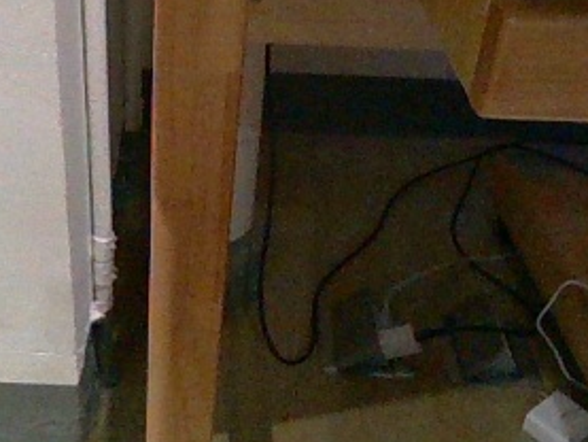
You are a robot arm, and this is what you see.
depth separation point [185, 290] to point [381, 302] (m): 0.804
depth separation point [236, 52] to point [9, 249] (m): 0.452
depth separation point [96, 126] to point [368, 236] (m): 0.575
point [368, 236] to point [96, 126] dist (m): 0.660
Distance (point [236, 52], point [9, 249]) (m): 0.528
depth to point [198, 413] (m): 0.494
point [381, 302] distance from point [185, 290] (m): 0.826
